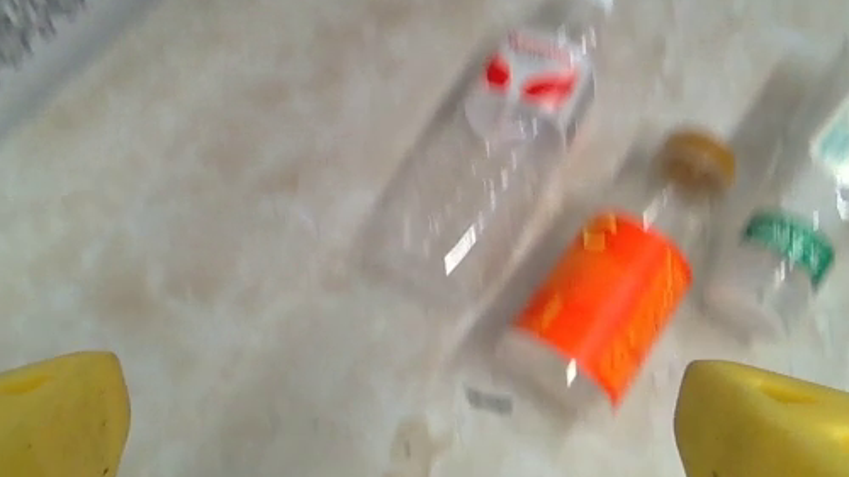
Input: Which side of the image should the orange-label bottle at (608,306) move toward to become horizontally centred?
Output: Left
Input: The camera is staying still. Which way should the green-label bottle at (824,184) move so it's centred from side to side in the photo?
Output: Left
Input: If the red-label bottle at (501,148) stays put, must the gripper move to the right to align with it? Answer yes or no.
Output: Yes
Input: Toward the orange-label bottle at (608,306), does the green-label bottle at (824,184) need to move up or down in the image?
Output: Down
Input: Which vertical direction in the image is the red-label bottle at (501,148) from the orange-label bottle at (608,306)? Answer up or down.
Output: Up
